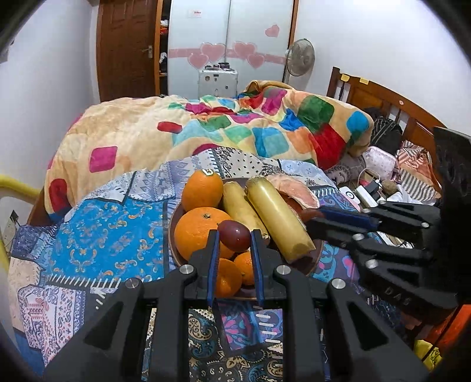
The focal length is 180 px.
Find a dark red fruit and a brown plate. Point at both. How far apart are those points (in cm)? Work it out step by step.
Dark red fruit: at (234, 235), depth ≈ 11.7 cm
Brown plate: at (306, 264), depth ≈ 17.9 cm
Difference across the image ≈ 9.6 cm
Depth difference = 17.9 - 11.7 = 6.2 cm
Straight-line distance = √(difference across the image² + depth difference²) = √(9.6² + 6.2²) = 11.4 cm
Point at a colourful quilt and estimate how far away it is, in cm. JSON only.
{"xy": [121, 135], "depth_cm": 45.7}
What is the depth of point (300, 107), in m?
0.67
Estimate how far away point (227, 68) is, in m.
1.44
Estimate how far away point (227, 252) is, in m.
0.17
